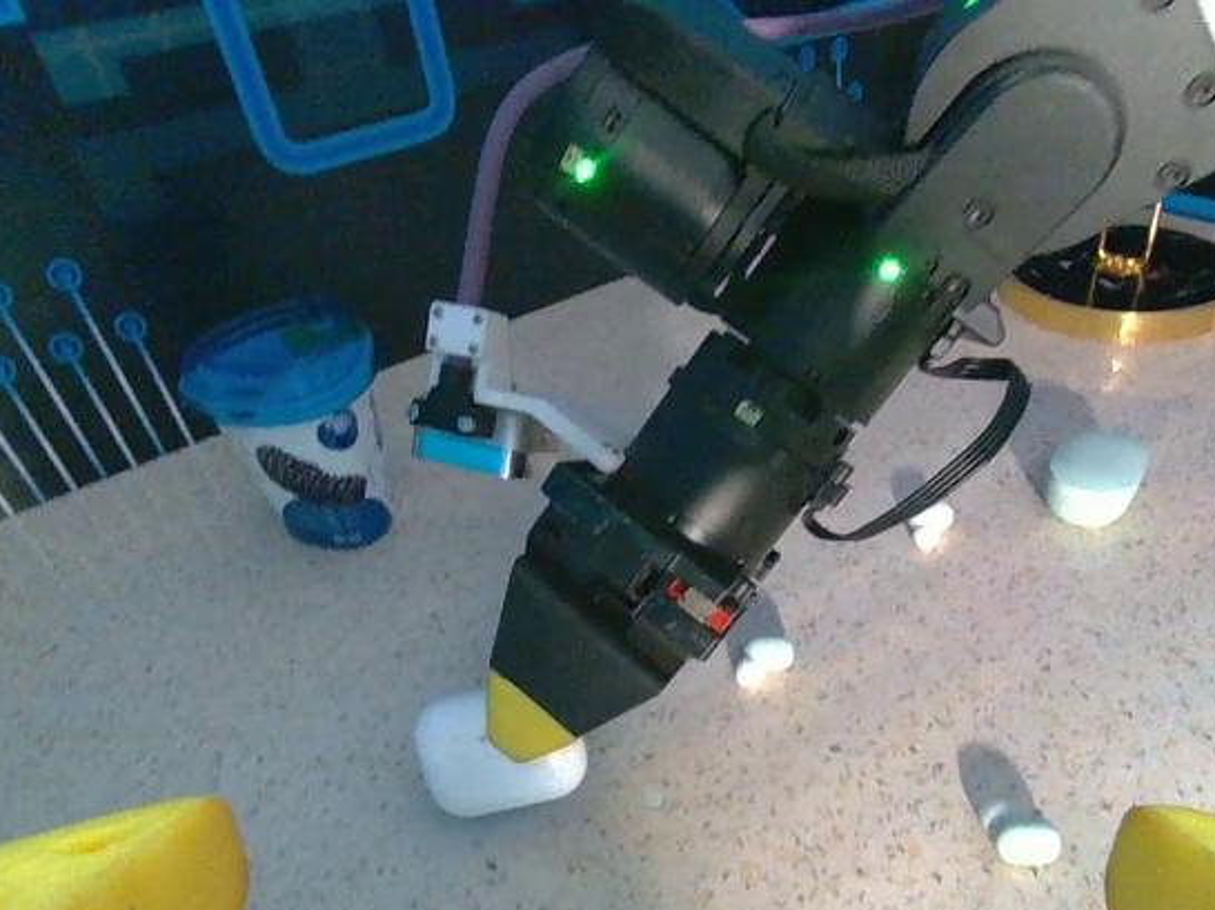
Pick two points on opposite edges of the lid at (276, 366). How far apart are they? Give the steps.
True size ≈ 9.2 cm
Opposite edges: (180, 391), (372, 342)
Size in the image = sqrt((372 - 180)^2 + (391 - 342)^2) = 198 px
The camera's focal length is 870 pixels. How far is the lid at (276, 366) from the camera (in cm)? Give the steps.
Distance from the camera = focal length * true size / size in the image = 870 * 9.2 / 198 = 40.4 cm
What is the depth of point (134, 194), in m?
0.498
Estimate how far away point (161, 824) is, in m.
0.081
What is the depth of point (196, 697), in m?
0.395
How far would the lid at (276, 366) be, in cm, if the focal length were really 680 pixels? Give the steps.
Distance from the camera = focal length * true size / size in the image = 680 * 9.2 / 198 = 31.6 cm
